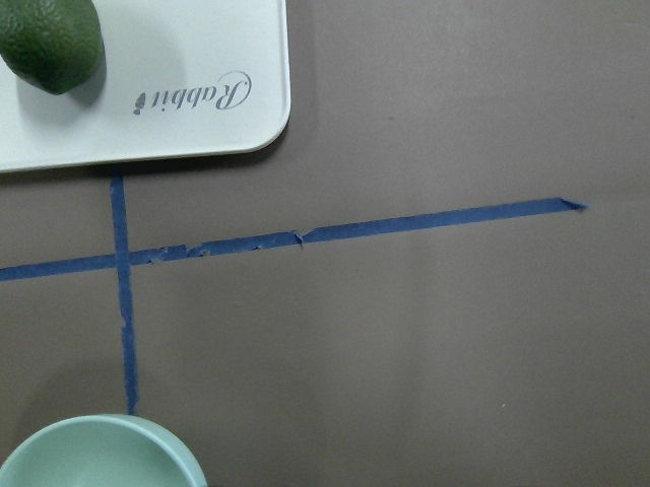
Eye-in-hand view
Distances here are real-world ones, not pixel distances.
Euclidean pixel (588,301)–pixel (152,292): 0.299 meters.
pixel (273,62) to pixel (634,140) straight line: 0.256 meters.
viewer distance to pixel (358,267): 0.325 meters.
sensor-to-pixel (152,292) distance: 0.334 meters.
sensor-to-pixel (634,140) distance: 0.319 meters.
